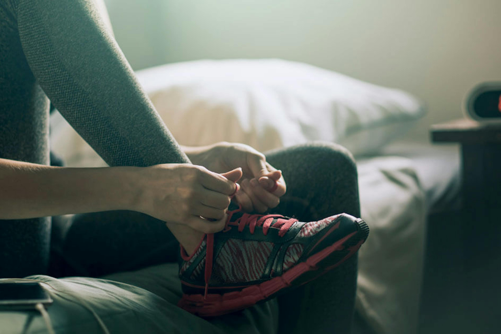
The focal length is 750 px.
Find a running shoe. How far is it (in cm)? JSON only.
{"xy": [262, 259], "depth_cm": 92.3}
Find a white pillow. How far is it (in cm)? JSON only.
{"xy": [261, 106], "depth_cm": 145.2}
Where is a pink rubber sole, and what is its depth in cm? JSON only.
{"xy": [266, 287], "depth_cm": 90.5}
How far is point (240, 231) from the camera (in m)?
0.958
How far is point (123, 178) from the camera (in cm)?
91.4
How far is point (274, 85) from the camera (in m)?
1.565
